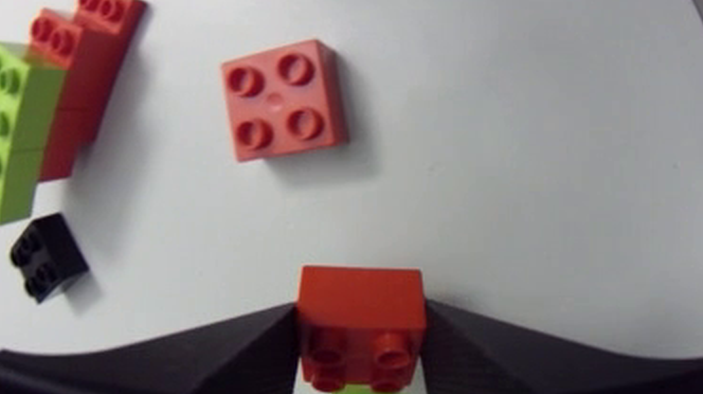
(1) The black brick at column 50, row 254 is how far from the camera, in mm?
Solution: 154 mm
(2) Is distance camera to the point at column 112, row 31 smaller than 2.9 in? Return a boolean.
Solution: false
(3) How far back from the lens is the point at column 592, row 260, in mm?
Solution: 128 mm
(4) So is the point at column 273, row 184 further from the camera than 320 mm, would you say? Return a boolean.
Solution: false
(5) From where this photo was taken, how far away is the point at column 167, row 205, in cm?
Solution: 15.6 cm
